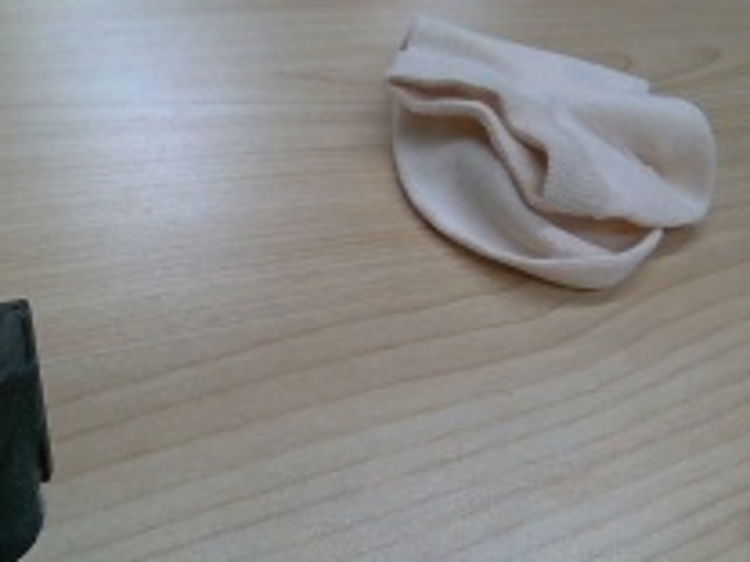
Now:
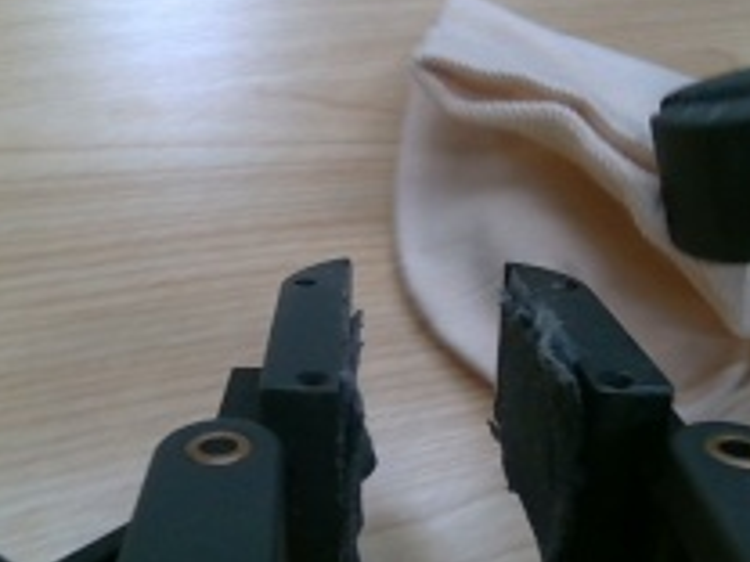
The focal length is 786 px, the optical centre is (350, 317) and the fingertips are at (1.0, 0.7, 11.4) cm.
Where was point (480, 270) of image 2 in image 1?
[461, 187]
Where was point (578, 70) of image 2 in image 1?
[511, 69]
